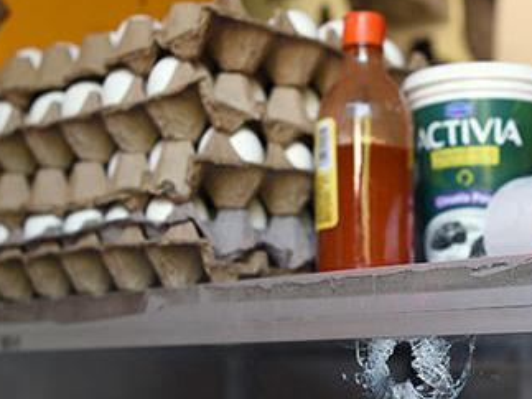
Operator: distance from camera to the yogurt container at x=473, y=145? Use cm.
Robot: Estimated at 135.3cm.
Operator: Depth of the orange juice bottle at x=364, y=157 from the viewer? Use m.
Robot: Around 1.343m.
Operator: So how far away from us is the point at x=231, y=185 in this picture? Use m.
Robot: Roughly 1.391m from the viewpoint.
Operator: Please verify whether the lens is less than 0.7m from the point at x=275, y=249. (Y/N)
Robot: N
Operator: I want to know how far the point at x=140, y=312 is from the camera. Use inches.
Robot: Roughly 55.3in.
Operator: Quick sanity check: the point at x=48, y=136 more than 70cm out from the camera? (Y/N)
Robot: Y
